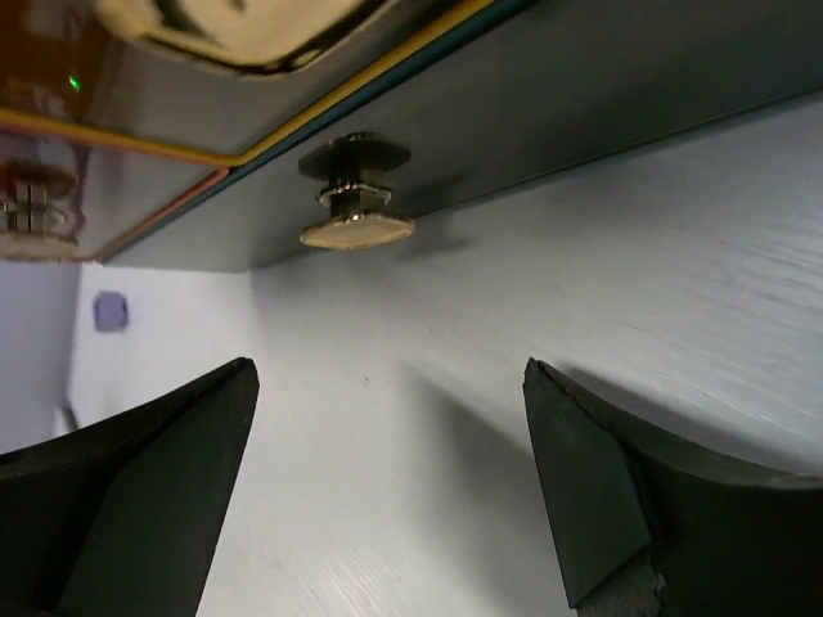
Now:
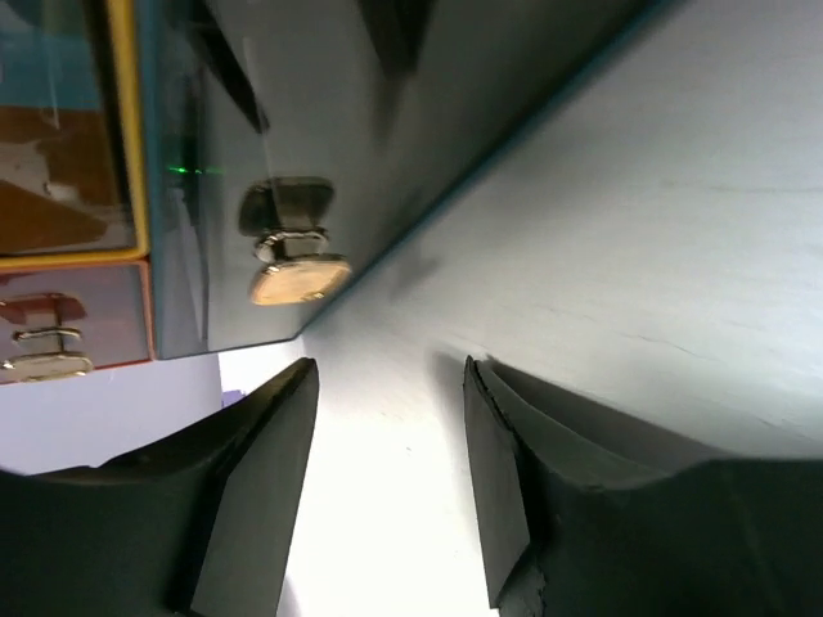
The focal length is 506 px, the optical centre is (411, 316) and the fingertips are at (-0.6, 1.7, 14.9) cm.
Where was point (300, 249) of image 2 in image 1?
[372, 204]
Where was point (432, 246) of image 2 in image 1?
[463, 226]
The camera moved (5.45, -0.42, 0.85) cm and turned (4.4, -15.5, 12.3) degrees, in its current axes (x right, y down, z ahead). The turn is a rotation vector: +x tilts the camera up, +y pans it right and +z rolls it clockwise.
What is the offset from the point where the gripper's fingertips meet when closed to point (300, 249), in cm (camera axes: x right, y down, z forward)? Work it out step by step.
Match in image 1: (372, 204)
Lens distortion: small
With the camera's turn undone = (372, 204) rotated by (-4.4, 15.5, -12.3) degrees = (490, 239)
Disparity in x = 490 - 300 = 190 px
Pixels from centre = 490 - 411 = 79 px
Depth = (focal length * move right - pixels from centre * move ahead) / disparity = (506 * 5.45 - 79 * 0.85) / 190 = (2757.7 - 67.15) / 190 = 2690.55 / 190 = 14.2 cm
Right of the camera = (x - centre x) * depth / focal length = (300 - 411) * 14.2 / 506 = -3.1 cm
Down from the camera = (y - centre y) * depth / focal length = (249 - 316) * 14.2 / 506 = -1.9 cm
Offset = (right, down, depth) - fingertips = (-3.1, -1.9, 14.2) - (-0.6, 1.7, 14.9) = (-2.5, -3.6, -0.7) cm
Would the fingertips close on that exact spot? no
